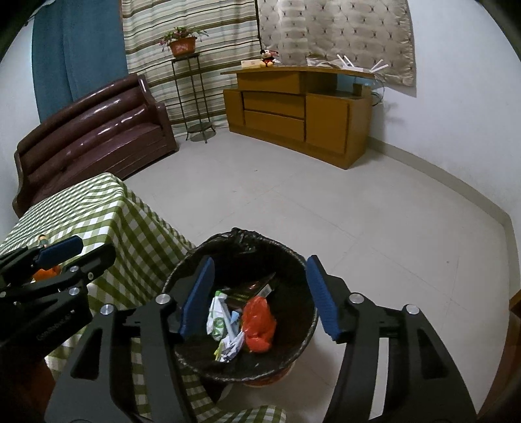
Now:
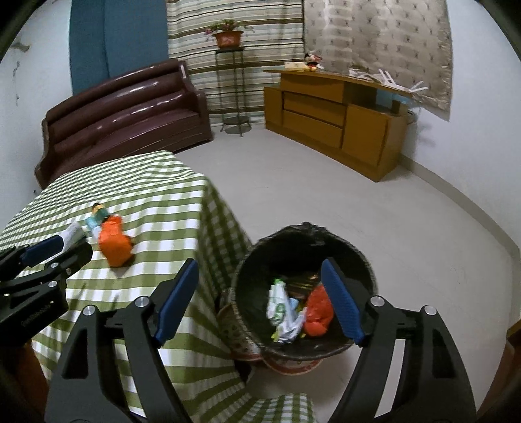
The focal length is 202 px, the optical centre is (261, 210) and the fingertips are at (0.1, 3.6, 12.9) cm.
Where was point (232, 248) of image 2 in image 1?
[170, 262]
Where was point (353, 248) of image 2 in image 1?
[289, 251]
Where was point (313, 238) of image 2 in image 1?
[243, 245]
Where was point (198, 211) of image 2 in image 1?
[105, 234]
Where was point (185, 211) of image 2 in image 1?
[96, 234]
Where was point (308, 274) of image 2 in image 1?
[246, 284]
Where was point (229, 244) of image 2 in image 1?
[165, 259]
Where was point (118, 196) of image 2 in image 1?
[58, 225]
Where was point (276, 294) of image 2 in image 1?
[214, 308]
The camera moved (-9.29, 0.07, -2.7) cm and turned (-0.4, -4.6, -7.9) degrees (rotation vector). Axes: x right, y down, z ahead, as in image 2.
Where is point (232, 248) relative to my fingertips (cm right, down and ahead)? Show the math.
In image 1: (170, 262)
Lens distortion: too large to triangulate
Estimated depth ≈ 36.0 cm
Right of the camera ≈ -5.4 cm
Down from the camera ≈ 6.9 cm
From the fingertips = (right, down, depth) − fingertips = (-5.4, 6.9, 36.0) − (0.1, 3.6, 12.9) = (-5.5, 3.3, 23.1) cm
Between the fingers? no
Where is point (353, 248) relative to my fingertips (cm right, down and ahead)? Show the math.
In image 1: (289, 251)
Lens distortion: too large to triangulate
Estimated depth ≈ 28.7 cm
Right of the camera ≈ 14.2 cm
Down from the camera ≈ 6.0 cm
From the fingertips = (right, down, depth) − fingertips = (14.2, 6.0, 28.7) − (0.1, 3.6, 12.9) = (14.1, 2.4, 15.8) cm
Between the fingers? no
